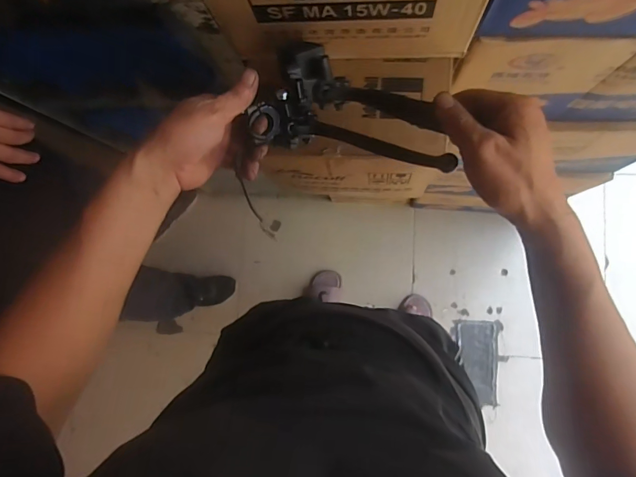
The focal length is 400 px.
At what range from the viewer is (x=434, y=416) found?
302mm

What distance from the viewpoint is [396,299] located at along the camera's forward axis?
4.596ft

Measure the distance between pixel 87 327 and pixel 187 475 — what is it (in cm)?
18.0

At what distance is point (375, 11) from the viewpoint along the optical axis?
1.281 ft

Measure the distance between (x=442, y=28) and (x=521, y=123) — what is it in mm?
183

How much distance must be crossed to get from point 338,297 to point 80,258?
108.3cm

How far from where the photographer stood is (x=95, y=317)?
33.8 cm

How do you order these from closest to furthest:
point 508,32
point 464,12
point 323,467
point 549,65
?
point 323,467
point 464,12
point 508,32
point 549,65

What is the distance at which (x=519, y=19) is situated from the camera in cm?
40.8

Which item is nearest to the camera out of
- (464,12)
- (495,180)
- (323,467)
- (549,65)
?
(323,467)

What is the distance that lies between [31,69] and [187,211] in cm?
84.5

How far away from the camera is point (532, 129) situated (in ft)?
0.942

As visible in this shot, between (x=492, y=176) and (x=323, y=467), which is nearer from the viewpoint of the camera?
(x=323, y=467)

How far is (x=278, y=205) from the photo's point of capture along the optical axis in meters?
1.456

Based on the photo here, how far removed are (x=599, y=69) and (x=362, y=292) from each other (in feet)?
3.401

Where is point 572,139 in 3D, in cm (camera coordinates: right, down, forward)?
(43.6, -16.9, 69.4)

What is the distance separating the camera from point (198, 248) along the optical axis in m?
1.450

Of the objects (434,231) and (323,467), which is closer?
(323,467)

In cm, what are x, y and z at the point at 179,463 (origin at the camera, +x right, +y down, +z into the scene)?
(-7.5, 12.2, 22.0)

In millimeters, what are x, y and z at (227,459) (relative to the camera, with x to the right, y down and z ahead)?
(-50, 123, 224)

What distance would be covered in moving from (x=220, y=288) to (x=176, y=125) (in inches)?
42.14

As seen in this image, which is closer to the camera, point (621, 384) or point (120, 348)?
point (621, 384)

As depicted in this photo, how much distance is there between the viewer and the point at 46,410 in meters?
0.314
